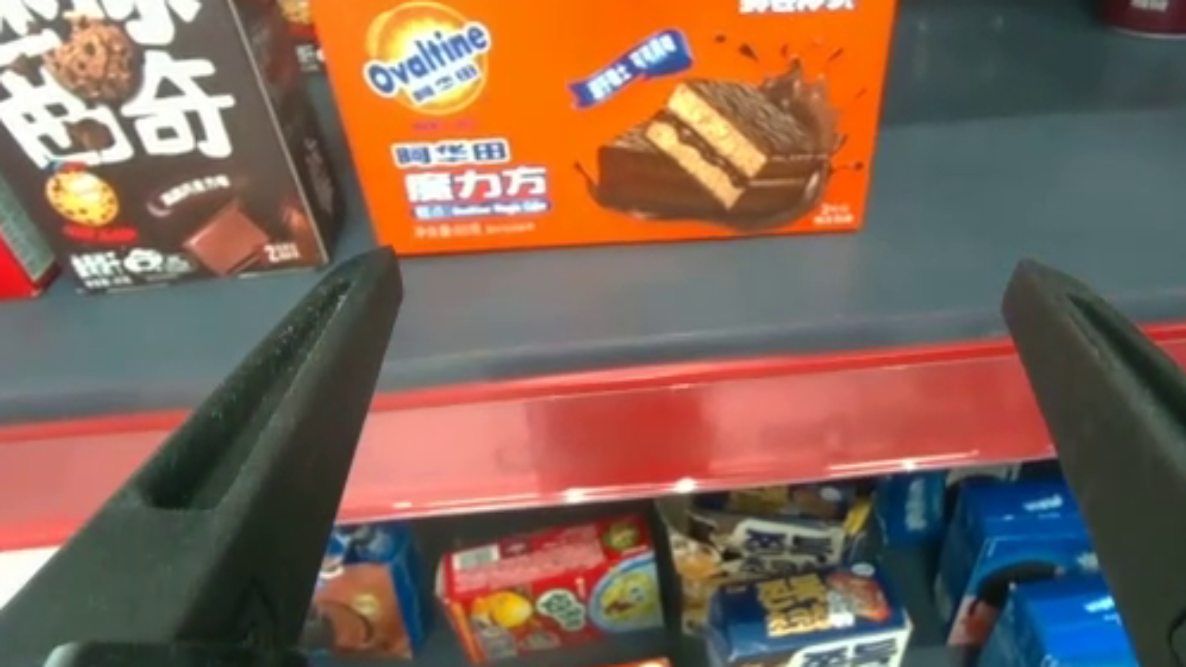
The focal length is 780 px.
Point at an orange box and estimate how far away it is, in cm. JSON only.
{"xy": [606, 77], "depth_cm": 24.6}
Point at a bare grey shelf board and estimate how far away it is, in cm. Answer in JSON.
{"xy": [1094, 148], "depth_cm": 33.0}
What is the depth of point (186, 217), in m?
0.267
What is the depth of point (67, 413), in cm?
24.7
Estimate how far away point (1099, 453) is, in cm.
10.0
